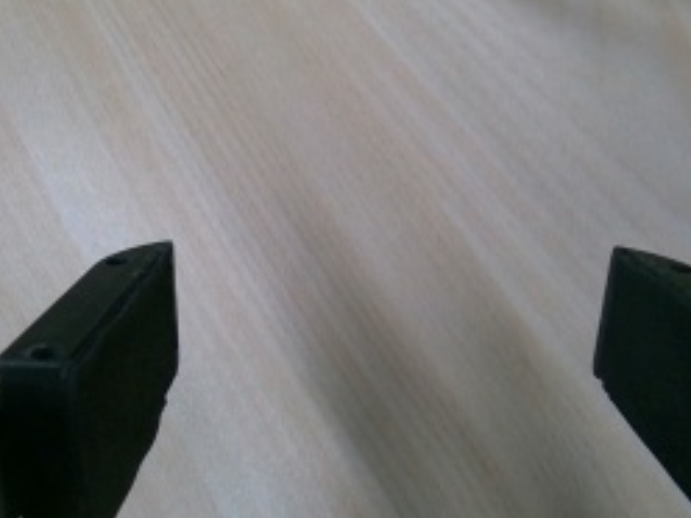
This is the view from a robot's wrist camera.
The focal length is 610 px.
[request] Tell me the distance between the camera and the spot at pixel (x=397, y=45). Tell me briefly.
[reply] Somewhere near 5.9 inches.
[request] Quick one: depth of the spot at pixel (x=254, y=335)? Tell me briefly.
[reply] Maybe 5.6 inches.
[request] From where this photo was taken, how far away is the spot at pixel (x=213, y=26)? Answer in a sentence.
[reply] I'd say 6.1 inches.
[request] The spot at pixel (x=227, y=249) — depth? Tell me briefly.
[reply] 5.8 inches or so.
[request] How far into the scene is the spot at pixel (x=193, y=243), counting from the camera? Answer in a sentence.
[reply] The camera is 5.8 inches from the spot at pixel (x=193, y=243).
